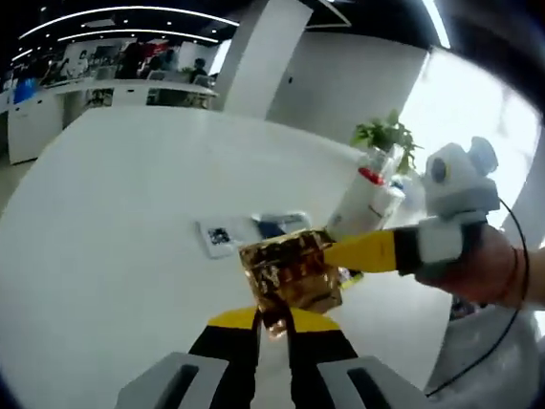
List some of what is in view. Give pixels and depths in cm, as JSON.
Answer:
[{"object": "small printed card", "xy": [218, 236], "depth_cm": 24.2}, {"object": "red cap", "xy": [371, 175], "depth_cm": 26.4}, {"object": "potted plant", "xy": [385, 135], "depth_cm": 89.0}, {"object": "white table", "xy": [103, 254], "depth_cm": 15.3}, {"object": "blue-toned packet", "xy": [280, 224], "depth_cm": 30.5}, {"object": "crumpled gold foil packet", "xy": [290, 273], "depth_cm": 12.4}]

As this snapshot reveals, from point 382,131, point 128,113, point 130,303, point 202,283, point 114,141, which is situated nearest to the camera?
point 130,303

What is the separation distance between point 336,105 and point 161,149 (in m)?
2.69

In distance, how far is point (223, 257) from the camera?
0.22 m

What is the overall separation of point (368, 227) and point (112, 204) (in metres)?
0.37

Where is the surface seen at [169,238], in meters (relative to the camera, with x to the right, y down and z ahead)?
(-0.119, 0.038, 0.211)

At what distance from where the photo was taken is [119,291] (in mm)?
133

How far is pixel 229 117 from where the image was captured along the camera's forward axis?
899 millimetres

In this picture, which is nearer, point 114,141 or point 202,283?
point 202,283

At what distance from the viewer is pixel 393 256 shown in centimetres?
10.6

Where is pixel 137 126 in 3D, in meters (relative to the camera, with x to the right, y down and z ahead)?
(-0.400, -0.238, 0.472)

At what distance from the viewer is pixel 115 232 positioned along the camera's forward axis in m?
0.18

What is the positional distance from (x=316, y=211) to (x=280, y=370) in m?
0.30

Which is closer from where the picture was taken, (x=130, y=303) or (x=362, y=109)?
(x=130, y=303)

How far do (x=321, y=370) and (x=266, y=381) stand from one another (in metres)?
0.12

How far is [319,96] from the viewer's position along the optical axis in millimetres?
2667

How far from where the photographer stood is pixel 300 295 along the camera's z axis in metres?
0.12

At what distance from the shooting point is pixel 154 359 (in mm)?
101
